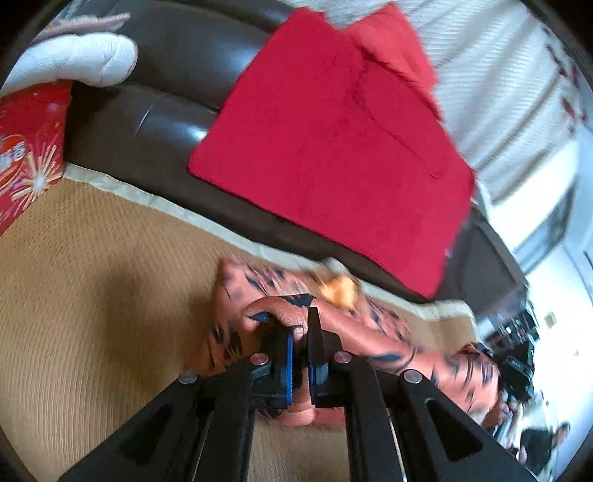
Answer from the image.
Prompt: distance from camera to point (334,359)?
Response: 7.6 centimetres

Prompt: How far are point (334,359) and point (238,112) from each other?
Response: 41.6 centimetres

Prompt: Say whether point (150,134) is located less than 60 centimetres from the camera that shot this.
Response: Yep

